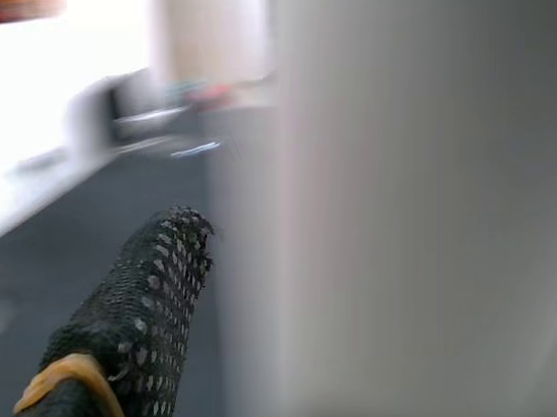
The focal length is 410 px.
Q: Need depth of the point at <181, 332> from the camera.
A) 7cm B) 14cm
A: A
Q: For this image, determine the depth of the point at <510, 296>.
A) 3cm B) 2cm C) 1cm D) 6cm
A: D
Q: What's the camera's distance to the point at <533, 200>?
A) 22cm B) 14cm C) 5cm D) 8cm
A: C
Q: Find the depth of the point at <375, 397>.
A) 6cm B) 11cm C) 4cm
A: A
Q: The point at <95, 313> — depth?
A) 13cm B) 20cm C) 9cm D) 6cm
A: D
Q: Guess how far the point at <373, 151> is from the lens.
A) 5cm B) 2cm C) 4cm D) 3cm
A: A
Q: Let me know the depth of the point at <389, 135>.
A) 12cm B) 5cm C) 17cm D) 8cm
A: B
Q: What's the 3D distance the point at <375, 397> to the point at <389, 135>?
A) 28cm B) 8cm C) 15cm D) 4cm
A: D
